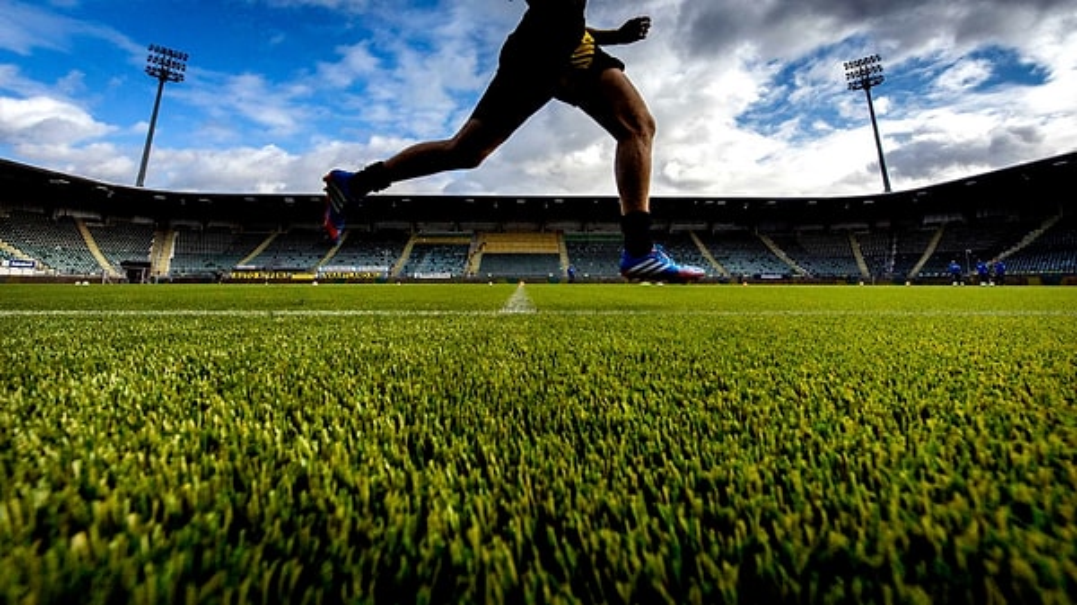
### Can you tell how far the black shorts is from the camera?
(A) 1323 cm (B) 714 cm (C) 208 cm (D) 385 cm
C

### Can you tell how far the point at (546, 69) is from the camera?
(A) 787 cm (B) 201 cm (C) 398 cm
B

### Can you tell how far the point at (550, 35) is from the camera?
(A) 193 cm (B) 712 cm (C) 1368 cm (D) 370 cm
A

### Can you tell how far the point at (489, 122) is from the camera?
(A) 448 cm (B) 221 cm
B

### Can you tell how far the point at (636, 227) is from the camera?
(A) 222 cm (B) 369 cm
A

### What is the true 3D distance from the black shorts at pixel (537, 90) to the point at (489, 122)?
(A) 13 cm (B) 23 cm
B

